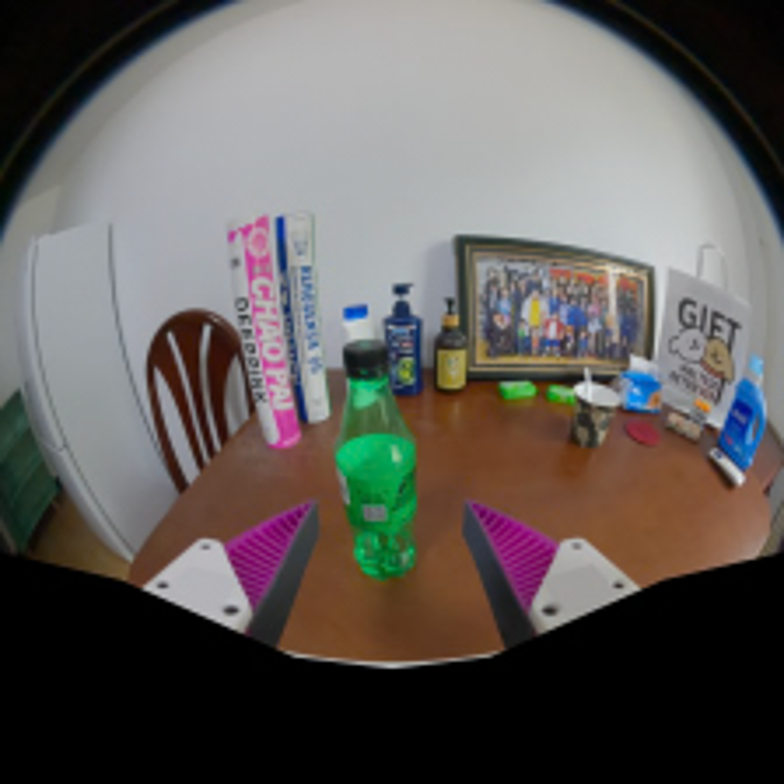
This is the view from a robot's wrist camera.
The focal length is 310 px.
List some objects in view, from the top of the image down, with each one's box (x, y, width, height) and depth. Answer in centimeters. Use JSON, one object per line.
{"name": "white and blue tube", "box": [276, 214, 53, 210], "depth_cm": 44.4}
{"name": "framed group photo", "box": [455, 234, 199, 144], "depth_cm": 67.8}
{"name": "blue pump bottle", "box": [385, 284, 39, 112], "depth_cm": 61.1}
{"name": "dark brown pump bottle", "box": [434, 298, 35, 94], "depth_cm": 63.5}
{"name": "white bottle blue cap", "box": [343, 304, 25, 18], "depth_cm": 58.0}
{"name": "brown wooden chair", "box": [147, 308, 109, 182], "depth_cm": 71.7}
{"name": "green plastic bottle", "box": [336, 340, 80, 241], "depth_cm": 21.3}
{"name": "patterned paper cup", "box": [570, 382, 50, 66], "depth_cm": 42.6}
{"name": "small green box", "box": [497, 382, 39, 17], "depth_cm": 64.3}
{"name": "small green box", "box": [546, 385, 32, 21], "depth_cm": 61.3}

